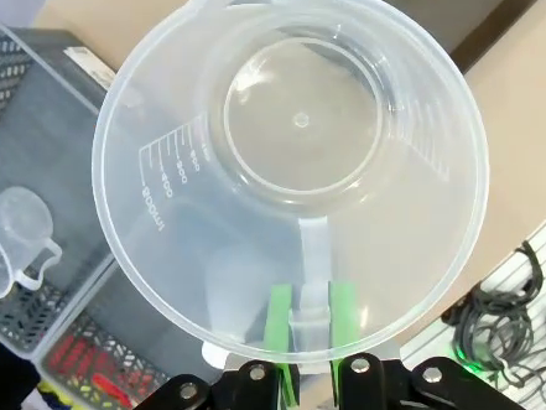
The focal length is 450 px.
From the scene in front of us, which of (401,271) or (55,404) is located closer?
(401,271)

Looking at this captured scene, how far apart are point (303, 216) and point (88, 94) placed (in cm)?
24.0

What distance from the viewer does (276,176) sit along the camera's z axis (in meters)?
0.203

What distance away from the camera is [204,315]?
0.396 ft

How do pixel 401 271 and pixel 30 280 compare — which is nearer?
pixel 401 271

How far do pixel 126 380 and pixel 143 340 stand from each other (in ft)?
0.201

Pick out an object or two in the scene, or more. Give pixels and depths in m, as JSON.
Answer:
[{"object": "jug", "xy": [296, 135], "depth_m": 0.195}]

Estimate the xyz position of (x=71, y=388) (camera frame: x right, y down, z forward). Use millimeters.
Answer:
(-238, 218, 466)

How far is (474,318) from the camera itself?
2.183ft

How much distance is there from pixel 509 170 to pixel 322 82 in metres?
0.374

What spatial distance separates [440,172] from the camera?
0.128 m

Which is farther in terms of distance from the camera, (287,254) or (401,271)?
(287,254)

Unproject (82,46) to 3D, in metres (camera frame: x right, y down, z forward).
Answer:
(-0.201, -0.166, 0.425)

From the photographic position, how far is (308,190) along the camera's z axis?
0.202 meters

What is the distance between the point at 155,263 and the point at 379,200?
90 mm

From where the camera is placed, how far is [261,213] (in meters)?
0.191

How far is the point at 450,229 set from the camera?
0.363ft

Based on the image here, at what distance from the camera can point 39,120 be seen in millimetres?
460
